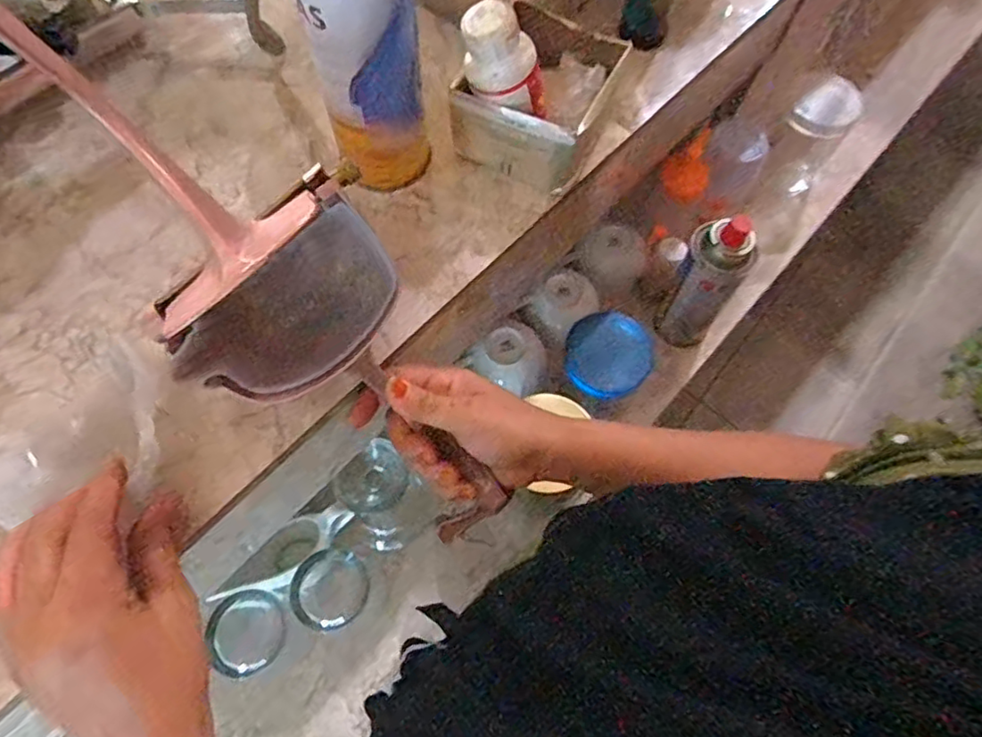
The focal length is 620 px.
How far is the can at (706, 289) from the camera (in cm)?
65.9
